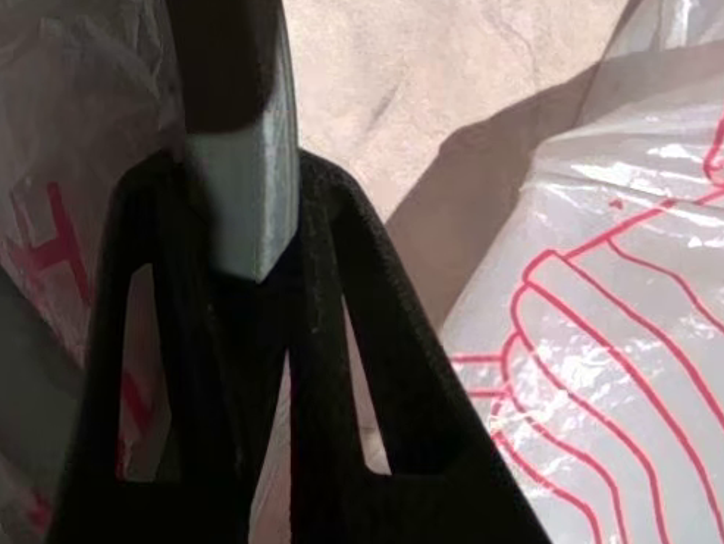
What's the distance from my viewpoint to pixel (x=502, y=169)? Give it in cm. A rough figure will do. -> about 45cm
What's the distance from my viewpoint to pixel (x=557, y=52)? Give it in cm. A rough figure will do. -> about 44cm
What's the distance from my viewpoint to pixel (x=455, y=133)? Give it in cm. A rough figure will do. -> about 43cm
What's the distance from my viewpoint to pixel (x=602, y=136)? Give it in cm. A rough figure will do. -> about 38cm
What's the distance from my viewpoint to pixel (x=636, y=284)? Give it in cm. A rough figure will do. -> about 37cm
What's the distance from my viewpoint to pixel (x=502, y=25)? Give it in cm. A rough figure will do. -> about 43cm
